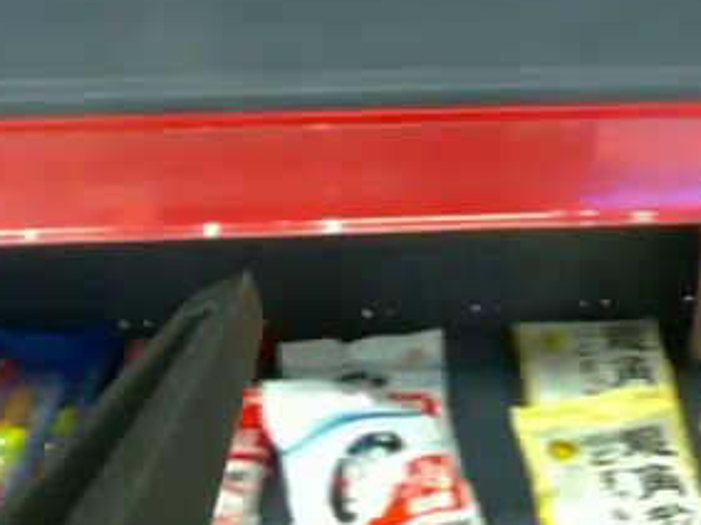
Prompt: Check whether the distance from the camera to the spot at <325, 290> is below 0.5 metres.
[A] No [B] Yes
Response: [A] No

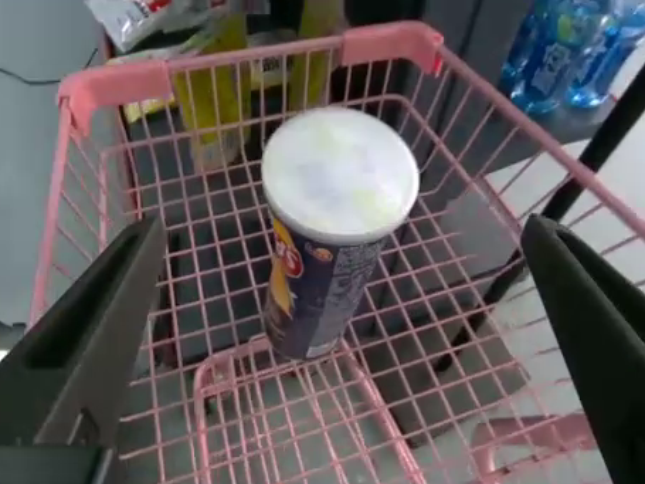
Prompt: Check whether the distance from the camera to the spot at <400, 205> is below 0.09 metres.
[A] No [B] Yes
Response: [A] No

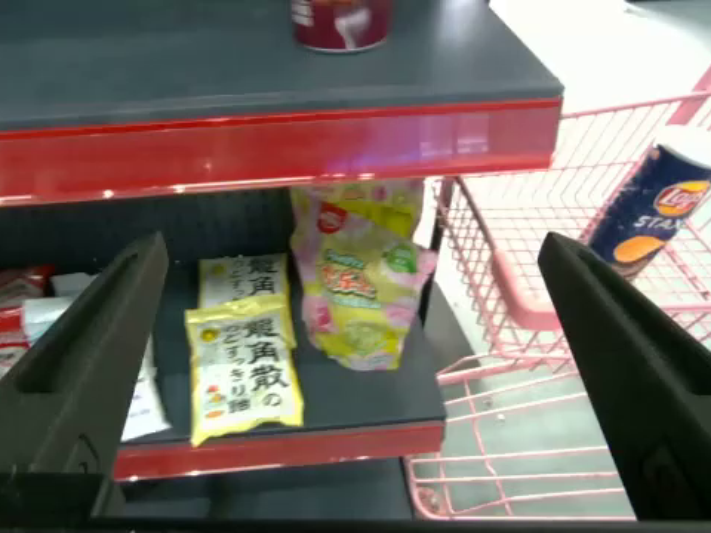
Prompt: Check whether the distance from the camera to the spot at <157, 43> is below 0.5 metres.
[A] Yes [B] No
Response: [A] Yes

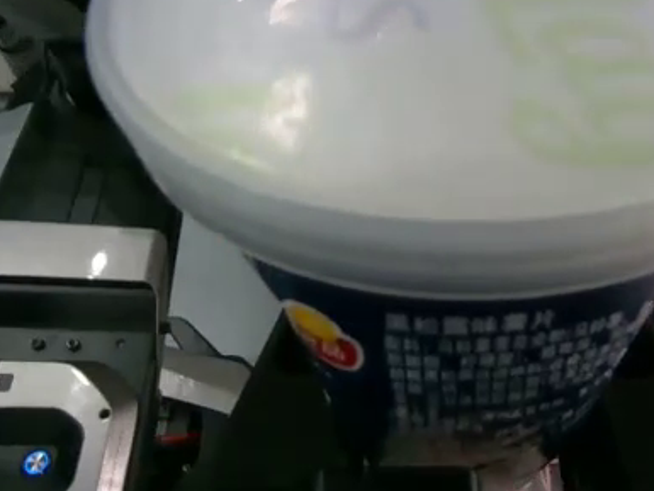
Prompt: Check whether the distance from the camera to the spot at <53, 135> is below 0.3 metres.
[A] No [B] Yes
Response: [A] No

